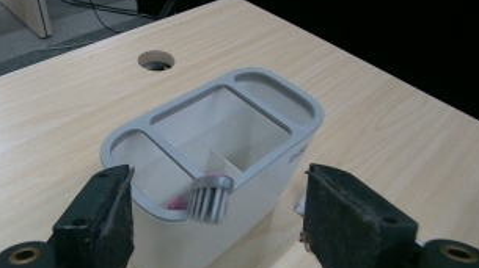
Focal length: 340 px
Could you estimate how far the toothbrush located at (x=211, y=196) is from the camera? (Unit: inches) ~6.6in.
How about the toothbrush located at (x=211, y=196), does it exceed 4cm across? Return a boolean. False
